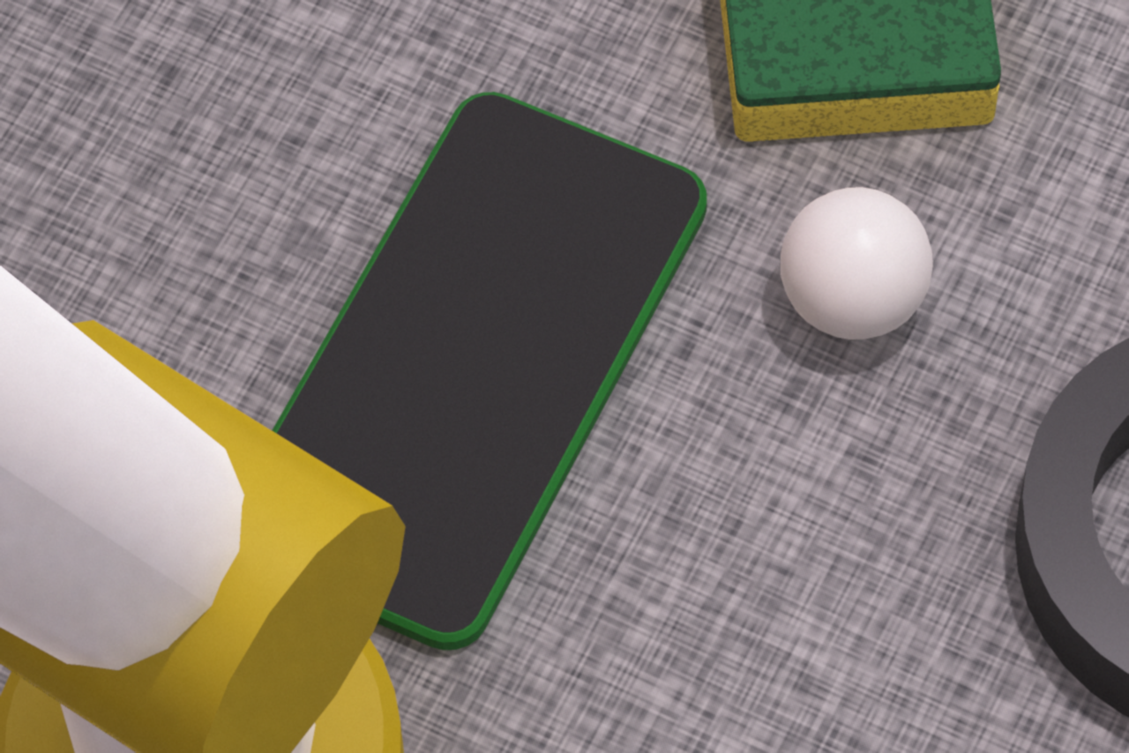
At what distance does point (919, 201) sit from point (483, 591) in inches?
6.54

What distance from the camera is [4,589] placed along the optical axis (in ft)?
2.704

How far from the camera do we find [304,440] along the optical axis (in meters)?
1.102

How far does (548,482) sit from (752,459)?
0.055 meters

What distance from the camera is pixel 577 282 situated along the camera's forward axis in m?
1.123

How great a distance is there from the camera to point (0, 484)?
0.770 m

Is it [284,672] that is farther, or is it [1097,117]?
[1097,117]

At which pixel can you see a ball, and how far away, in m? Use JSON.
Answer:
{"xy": [856, 263], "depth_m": 1.091}

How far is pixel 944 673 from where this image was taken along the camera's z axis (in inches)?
42.47

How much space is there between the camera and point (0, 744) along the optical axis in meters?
1.036

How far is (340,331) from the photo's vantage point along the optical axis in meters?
1.117

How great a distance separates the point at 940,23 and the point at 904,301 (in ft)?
0.284

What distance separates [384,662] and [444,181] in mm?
138

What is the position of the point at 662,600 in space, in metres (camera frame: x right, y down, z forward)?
(0.025, 0.057, 1.089)

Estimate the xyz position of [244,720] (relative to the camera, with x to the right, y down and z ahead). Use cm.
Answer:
(-6.9, 7.5, 92.3)

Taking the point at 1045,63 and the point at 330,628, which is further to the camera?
the point at 1045,63

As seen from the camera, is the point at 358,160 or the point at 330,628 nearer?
the point at 330,628

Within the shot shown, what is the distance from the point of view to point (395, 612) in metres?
1.079
